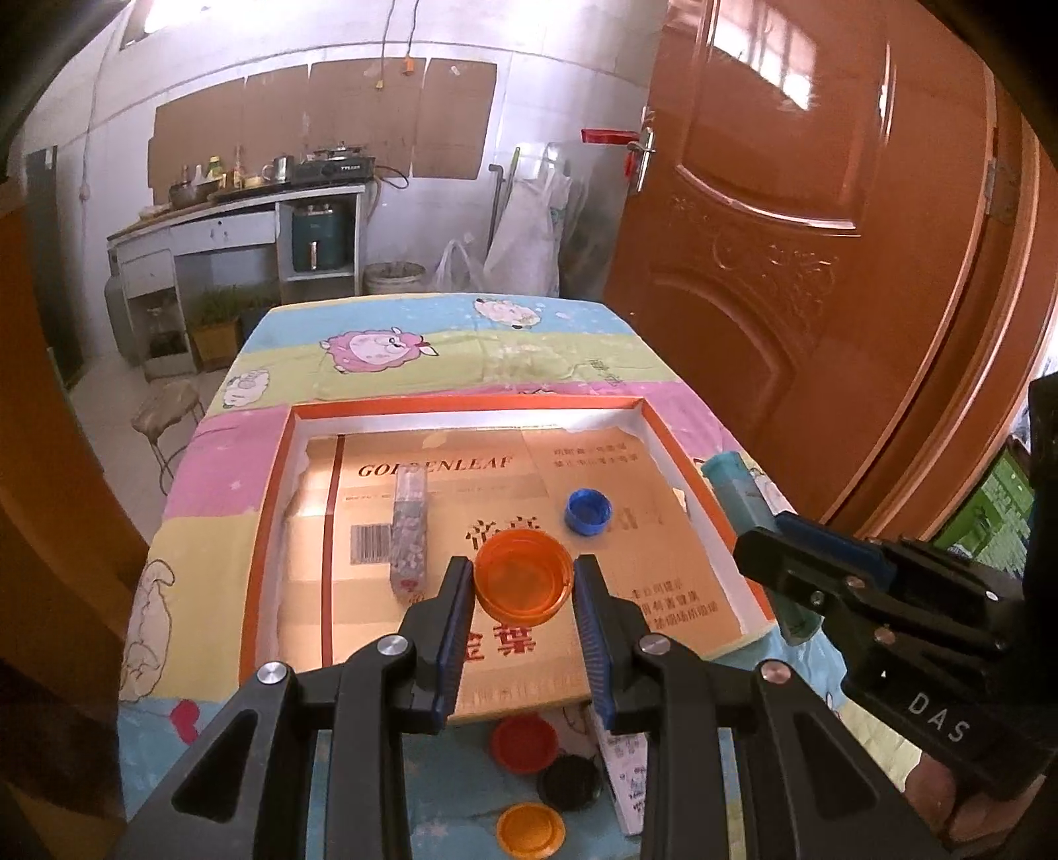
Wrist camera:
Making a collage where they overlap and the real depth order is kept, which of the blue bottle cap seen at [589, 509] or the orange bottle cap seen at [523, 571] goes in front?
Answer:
the orange bottle cap
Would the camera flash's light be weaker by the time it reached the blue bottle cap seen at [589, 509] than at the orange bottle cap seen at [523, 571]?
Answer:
yes
